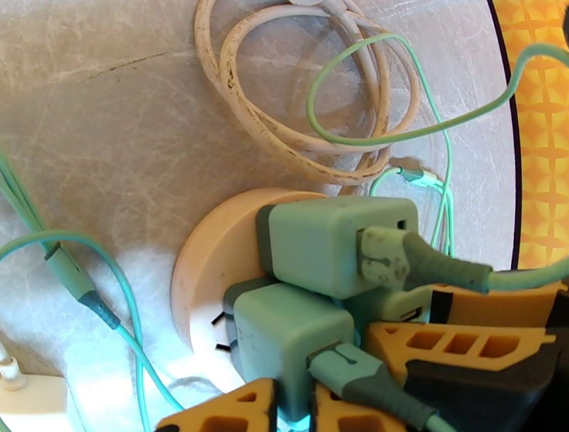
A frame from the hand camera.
**Question:** Pixel column 106, row 307 farther than the plug located at column 291, row 334 by?
[A] 2.8cm
[B] 5.8cm
[C] 11.8cm
[D] 24.2cm
**Answer:** [A] 2.8cm

**Question:** What's the length of the vector from pixel column 202, row 166 to the plug located at column 291, row 334?
[A] 25.0cm
[B] 8.4cm
[C] 14.5cm
[D] 4.9cm
**Answer:** [B] 8.4cm

**Question:** Out of pixel column 323, row 107 and pixel column 461, row 253, which is closer in?
[A] pixel column 323, row 107
[B] pixel column 461, row 253
**Answer:** [A] pixel column 323, row 107

**Question:** Now find how far pixel column 461, row 85 is from pixel column 397, row 403.
[A] 30.5cm
[B] 46.5cm
[C] 20.0cm
[D] 13.1cm
**Answer:** [A] 30.5cm

**Question:** Work out how far pixel column 32, row 231 is from the camera's viewpoint.
[A] 13.8cm
[B] 21.1cm
[C] 9.1cm
**Answer:** [C] 9.1cm

**Question:** Is pixel column 461, row 85 nearer the camera than pixel column 397, row 403, or is it the reverse?
[A] pixel column 461, row 85
[B] pixel column 397, row 403
**Answer:** [B] pixel column 397, row 403

**Question:** How far off is pixel column 461, row 253 from pixel column 323, row 107?
[A] 21.3cm
[B] 41.9cm
**Answer:** [A] 21.3cm

